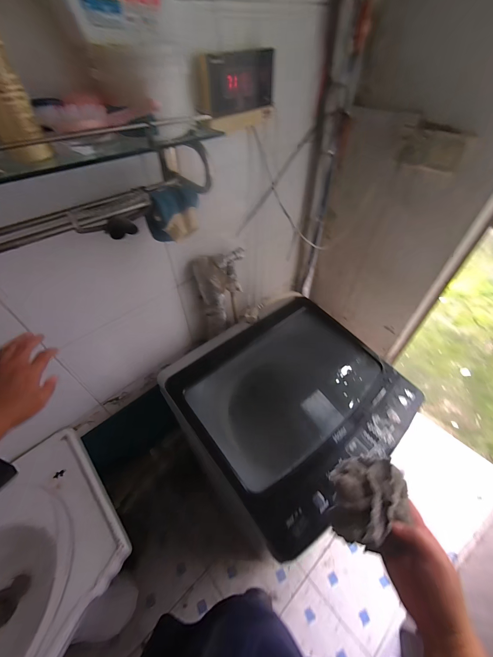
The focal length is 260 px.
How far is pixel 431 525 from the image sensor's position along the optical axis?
4.467 feet

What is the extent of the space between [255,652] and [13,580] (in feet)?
2.09

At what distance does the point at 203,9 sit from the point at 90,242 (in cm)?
48.4

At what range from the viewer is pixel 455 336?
2.27 meters

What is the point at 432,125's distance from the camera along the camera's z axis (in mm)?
683

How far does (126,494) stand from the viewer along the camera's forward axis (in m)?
1.03

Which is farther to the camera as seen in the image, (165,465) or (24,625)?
(165,465)

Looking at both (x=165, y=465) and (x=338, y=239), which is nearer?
(x=338, y=239)

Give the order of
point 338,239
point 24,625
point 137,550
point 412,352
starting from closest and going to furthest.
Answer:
point 24,625
point 338,239
point 137,550
point 412,352

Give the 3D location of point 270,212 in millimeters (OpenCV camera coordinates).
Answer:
(70, -342, 774)

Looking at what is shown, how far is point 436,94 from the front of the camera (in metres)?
0.67

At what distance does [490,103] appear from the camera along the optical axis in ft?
1.97

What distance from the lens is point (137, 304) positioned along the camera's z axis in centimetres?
78.4

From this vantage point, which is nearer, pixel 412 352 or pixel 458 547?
pixel 458 547

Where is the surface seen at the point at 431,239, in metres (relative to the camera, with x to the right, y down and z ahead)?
(0.570, -0.273, 0.810)

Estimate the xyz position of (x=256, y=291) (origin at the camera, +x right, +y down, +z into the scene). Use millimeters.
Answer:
(37, -141, 991)

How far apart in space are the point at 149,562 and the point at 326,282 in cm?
148.5

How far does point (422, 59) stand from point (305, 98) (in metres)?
0.32

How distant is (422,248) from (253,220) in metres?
0.55

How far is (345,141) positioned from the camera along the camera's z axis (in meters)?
0.79

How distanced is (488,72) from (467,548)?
177.7 cm

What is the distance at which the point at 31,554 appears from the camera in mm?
679

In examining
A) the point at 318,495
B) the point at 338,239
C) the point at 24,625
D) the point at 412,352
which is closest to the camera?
the point at 318,495
